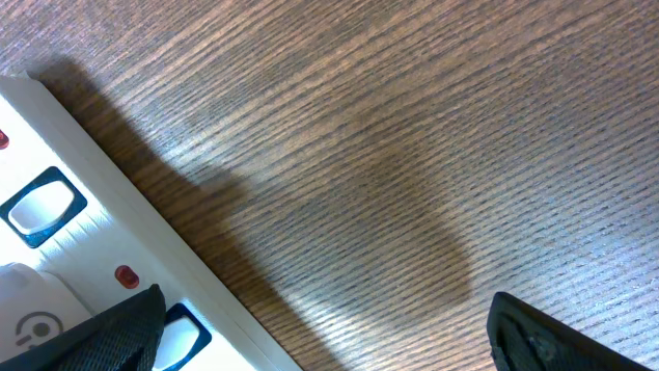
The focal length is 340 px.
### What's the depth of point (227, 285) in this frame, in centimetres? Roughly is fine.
Approximately 12 centimetres

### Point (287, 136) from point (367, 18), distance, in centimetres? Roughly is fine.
Approximately 4 centimetres

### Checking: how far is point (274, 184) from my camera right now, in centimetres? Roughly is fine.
Approximately 11 centimetres

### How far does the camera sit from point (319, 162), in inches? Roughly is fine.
Approximately 4 inches

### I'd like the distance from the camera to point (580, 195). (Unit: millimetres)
Approximately 97 millimetres

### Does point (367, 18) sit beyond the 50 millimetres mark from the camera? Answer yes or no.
Yes

